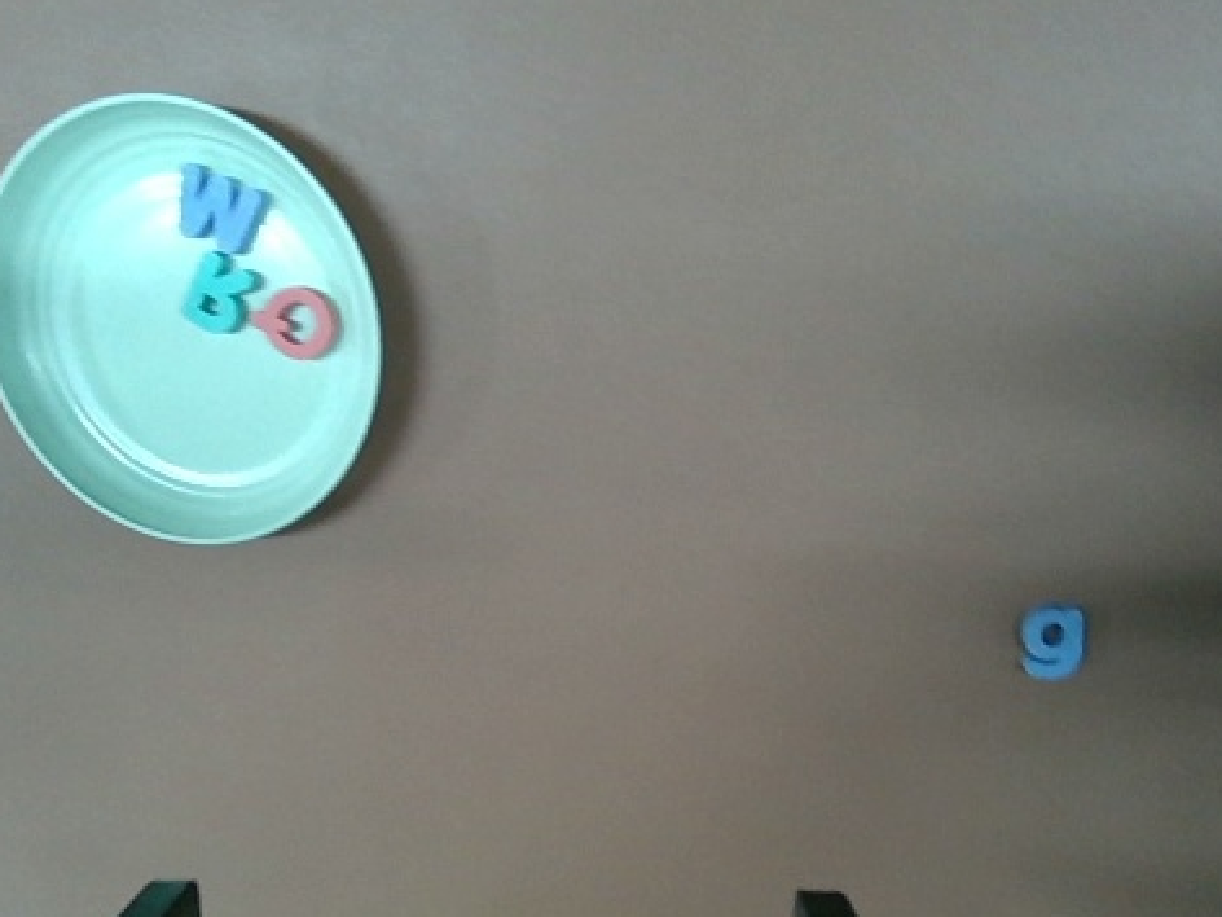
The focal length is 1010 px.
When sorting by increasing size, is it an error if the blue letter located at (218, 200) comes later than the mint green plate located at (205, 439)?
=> Yes.
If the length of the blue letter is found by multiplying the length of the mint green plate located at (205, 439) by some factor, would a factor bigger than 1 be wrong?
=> Yes.
